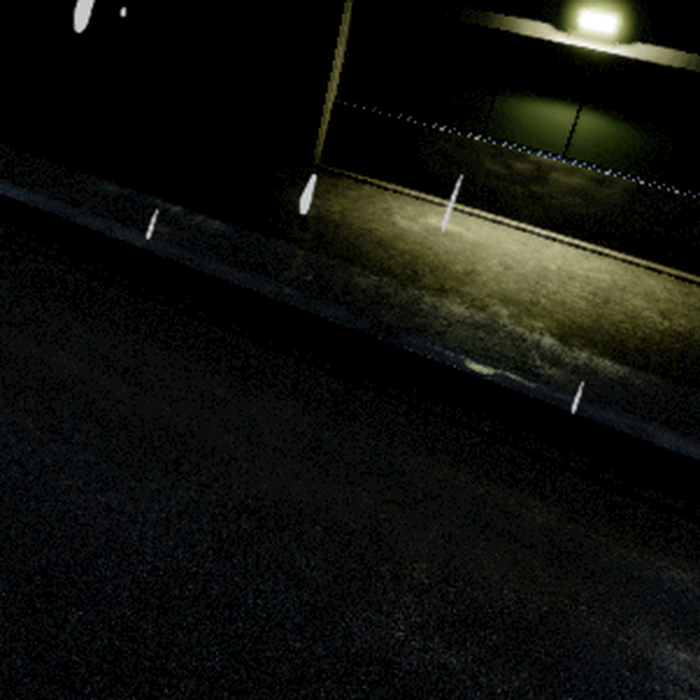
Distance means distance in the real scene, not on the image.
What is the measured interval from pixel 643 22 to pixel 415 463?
24.0 ft

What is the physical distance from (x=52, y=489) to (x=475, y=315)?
204 inches

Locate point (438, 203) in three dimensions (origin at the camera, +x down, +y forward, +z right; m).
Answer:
(-2.23, 11.16, 1.28)

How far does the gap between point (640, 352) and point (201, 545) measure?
572 cm

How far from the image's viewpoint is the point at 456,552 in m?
4.63

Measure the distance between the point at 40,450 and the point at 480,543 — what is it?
276cm

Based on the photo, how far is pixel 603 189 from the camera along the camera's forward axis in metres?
10.5

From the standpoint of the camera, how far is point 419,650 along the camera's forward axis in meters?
3.91

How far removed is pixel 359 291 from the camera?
27.1ft

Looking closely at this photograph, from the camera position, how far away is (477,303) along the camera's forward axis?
332 inches

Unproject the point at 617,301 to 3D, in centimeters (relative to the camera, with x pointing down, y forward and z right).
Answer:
(-62, 910, 310)

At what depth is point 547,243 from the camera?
34.9 ft

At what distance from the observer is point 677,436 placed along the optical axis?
5.98 metres

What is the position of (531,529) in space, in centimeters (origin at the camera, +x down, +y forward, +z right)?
(112, 501, 114)

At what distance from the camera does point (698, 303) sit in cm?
968

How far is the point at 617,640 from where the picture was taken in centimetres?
433
